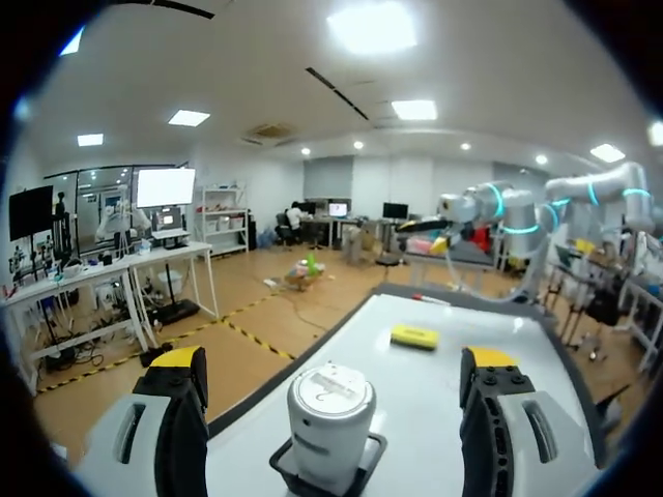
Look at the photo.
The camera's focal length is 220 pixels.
Q: Report the point-to-point distance between the inspection probe seen at <329, 412> and pixel <375, 251>. In m, please. Just the number.
A: 4.02
Q: How far away from the viewer does pixel <375, 251> sit? In m, please. Just the number.
A: 4.04
Q: Need depth of pixel <378, 216> from the camera. In m, please. Just the number.
A: 5.08
Q: The inspection probe seen at <329, 412> — depth? In m, please. Just the number.
A: 0.08
Q: Find the distance between pixel <312, 166> and the camera. In m, please. Just the number.
A: 5.39
Q: From the camera, how far is pixel <157, 175>? In m, please. Just the number.
A: 1.42
Q: Quick one: pixel <263, 86> nearer the lens than pixel <200, 128>?
A: yes
